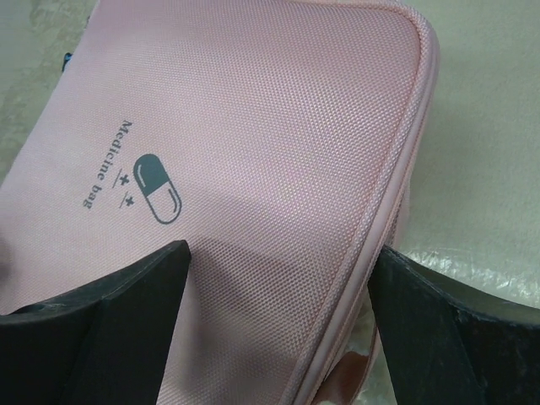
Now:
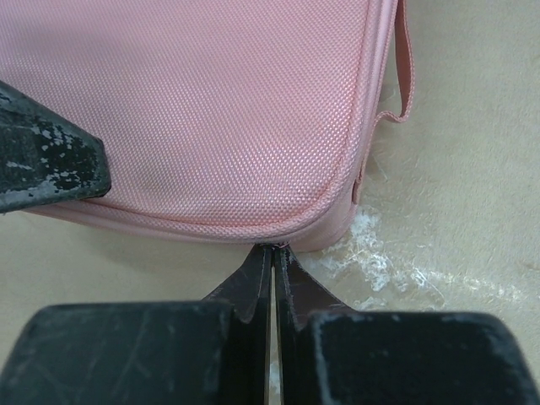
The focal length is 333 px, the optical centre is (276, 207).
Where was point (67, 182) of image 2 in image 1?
moved
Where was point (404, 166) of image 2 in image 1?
hidden
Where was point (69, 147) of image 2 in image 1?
moved
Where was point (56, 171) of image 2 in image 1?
moved
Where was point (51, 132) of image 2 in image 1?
moved
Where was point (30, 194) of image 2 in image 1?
moved
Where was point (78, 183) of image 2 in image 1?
moved
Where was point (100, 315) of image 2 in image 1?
on the gripper
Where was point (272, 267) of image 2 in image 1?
on the gripper
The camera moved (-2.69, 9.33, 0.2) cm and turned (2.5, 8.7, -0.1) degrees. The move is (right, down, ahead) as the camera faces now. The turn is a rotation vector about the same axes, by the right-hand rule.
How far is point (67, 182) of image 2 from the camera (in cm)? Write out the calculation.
In image 1: it moved, so can't triangulate
Estimated depth ≈ 7.0 cm
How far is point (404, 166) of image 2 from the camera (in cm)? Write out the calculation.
In image 1: hidden, so can't triangulate
Estimated depth ≈ 20.7 cm
